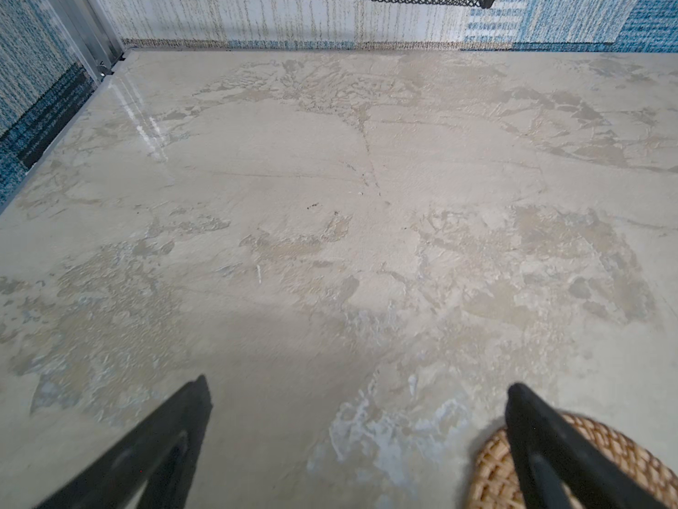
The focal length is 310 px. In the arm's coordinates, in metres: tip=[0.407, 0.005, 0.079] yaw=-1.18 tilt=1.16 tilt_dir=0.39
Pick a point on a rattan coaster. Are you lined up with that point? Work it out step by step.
Rattan coaster: pixel (672, 492)
Going straight down, the gripper lands at: (352, 435)
Gap right in the image: about 0.134 m
Gap up in the image: about -0.021 m
Image right, in the arm's axes = (cos(yaw), sin(yaw)) = (cos(-1.18), sin(-1.18)) = (0.381, -0.925)
Image up, in the arm's axes = (-sin(yaw), cos(yaw)) = (0.925, 0.381)
Move = gap right * image right + gap up * image up = 0.134 * (0.381, -0.925) + (-0.021) * (0.925, 0.381) = (0.032, -0.132) m
Goal = tip + move = (0.407, 0.005) + (0.032, -0.132) = (0.439, -0.127) m
Distance to move = sqrt(0.032^2 + (-0.132)^2) = 0.136 m
Lined up (within 0.02 m)? 0.136 >= 0.02, so no
